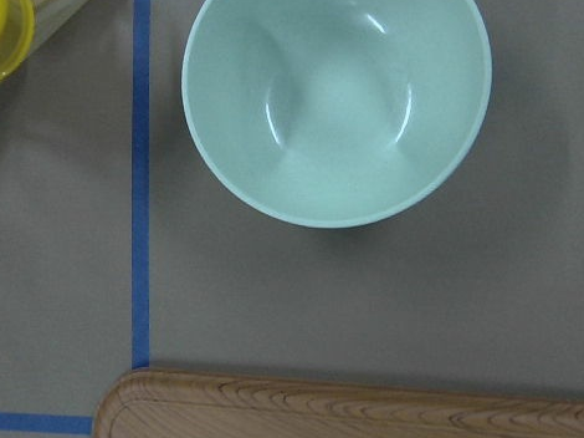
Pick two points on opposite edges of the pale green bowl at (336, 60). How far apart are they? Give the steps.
Real size ≈ 13.3 cm
Edge pixels: (183, 76), (490, 76)
Size in the image = 490 − 183 = 307 px
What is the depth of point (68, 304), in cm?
32.5
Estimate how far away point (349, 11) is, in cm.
29.3
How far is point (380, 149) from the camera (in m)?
0.29
